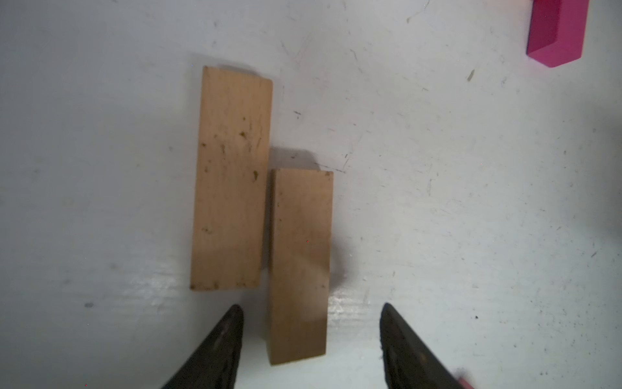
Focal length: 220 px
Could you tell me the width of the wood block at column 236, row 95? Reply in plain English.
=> For the wood block at column 236, row 95, the width is 2.4cm.
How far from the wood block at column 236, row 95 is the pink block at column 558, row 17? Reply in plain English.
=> The segment joining the pink block at column 558, row 17 and the wood block at column 236, row 95 has a length of 19.4cm.
